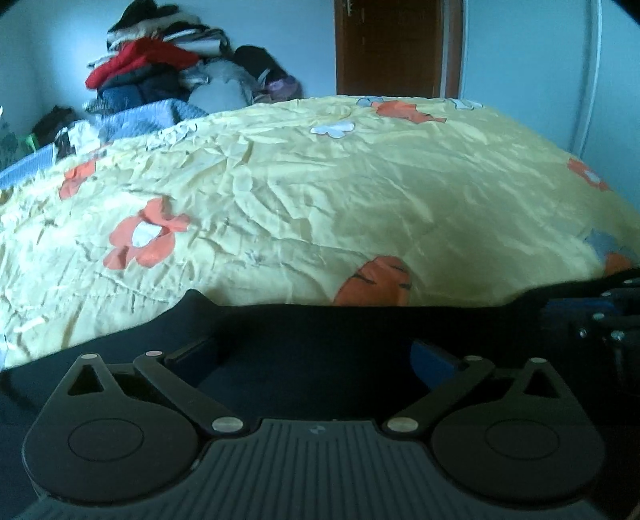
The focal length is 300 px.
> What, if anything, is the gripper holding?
Nothing
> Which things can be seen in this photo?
Bedspread, pile of clothes, door, walls, gripper
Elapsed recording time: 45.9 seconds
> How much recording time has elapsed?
The elapsed recording time is 45.9 seconds.
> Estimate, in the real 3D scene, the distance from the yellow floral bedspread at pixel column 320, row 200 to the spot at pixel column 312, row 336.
137mm.
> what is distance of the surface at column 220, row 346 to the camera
140mm.
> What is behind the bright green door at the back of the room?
The door at the back is brown, not green, and nothing behind it can be seen.
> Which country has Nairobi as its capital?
Kenya
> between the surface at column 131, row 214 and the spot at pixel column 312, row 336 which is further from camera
The surface at column 131, row 214.
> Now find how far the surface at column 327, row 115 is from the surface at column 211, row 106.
1397mm.
